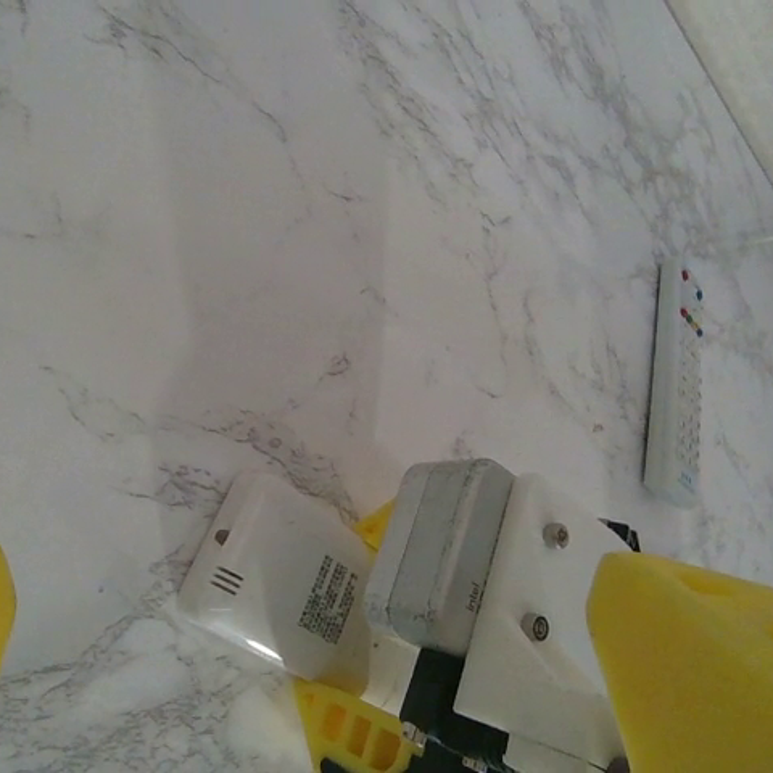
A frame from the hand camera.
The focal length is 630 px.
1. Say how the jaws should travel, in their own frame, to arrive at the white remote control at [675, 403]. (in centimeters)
Move the gripper 25.4 cm right, 15.0 cm down and 30.3 cm forward.
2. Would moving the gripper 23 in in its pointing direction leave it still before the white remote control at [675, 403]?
no
